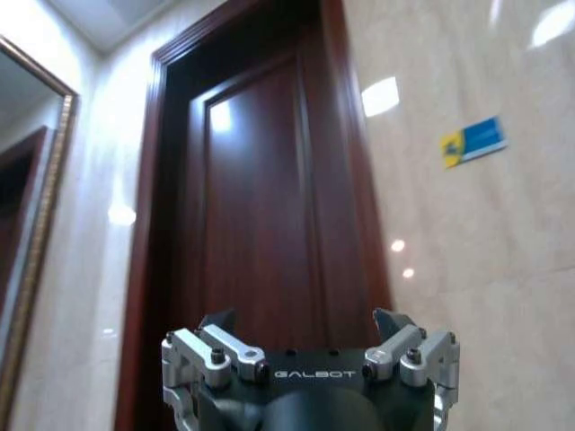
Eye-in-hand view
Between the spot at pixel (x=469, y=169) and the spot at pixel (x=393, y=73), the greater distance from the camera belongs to the spot at pixel (x=393, y=73).
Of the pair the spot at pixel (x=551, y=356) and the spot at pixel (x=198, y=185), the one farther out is the spot at pixel (x=198, y=185).
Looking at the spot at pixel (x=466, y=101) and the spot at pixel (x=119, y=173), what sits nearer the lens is the spot at pixel (x=466, y=101).
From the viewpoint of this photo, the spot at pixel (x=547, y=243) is 20.6 inches away.
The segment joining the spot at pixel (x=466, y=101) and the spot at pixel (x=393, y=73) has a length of 7.1 inches.
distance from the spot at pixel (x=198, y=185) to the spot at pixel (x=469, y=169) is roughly 32.5 inches
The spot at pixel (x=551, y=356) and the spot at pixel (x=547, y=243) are 5.8 inches apart.
